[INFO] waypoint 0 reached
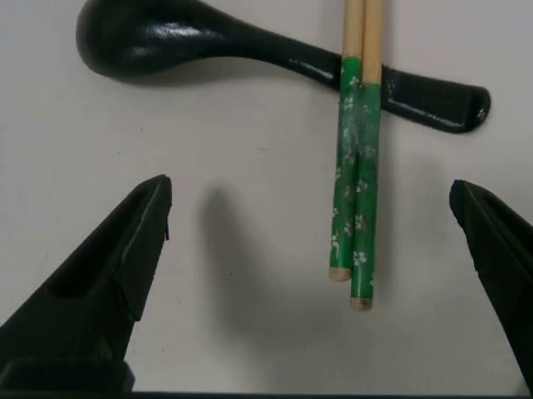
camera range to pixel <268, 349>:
16.8 cm.
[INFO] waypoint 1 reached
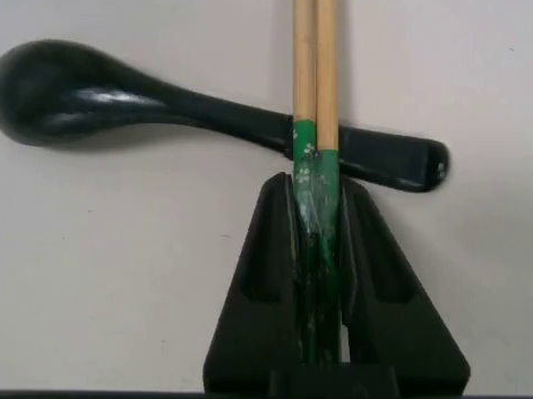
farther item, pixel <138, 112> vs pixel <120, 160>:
Pixel <120, 160>.
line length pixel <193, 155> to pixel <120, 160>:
3.5 cm.
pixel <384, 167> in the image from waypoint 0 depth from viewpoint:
18.0 cm.
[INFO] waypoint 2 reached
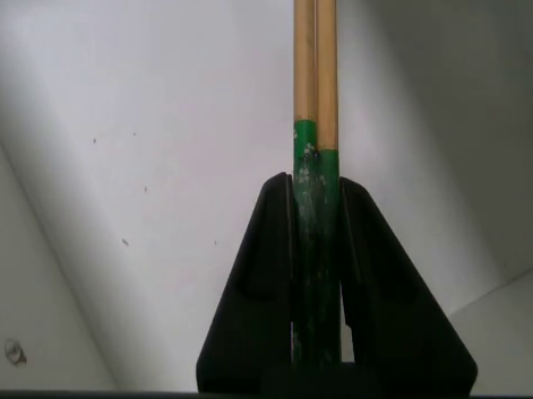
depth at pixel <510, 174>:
22.4 cm.
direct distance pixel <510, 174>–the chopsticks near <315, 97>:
17.5 cm.
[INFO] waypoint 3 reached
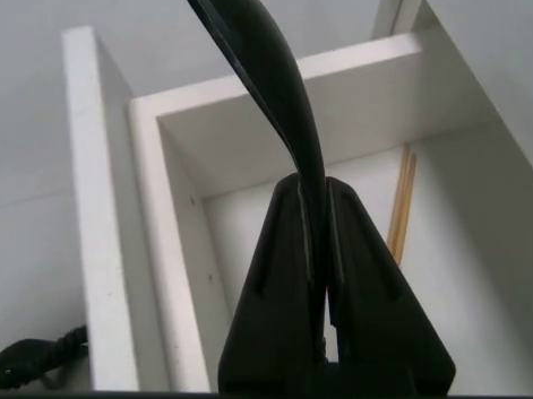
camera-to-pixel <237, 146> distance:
28.7 cm.
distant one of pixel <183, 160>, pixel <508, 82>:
Pixel <183, 160>.
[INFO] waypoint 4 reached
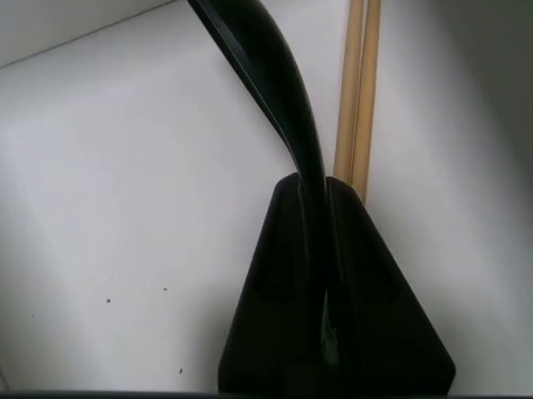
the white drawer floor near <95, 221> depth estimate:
14.6 cm.
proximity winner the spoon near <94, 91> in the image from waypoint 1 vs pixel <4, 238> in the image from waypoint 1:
The spoon near <94, 91> in the image from waypoint 1.
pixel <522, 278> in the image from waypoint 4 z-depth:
15.1 cm.
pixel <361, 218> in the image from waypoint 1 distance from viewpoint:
10.1 cm.
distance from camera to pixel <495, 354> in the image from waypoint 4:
14.6 cm.
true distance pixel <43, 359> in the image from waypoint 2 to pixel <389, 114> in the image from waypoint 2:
21.5 cm.
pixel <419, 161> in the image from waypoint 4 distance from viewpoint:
15.7 cm.
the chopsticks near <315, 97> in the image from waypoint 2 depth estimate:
11.7 cm.
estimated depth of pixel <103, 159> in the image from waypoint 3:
18.4 cm.
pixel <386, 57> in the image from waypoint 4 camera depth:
16.3 cm.
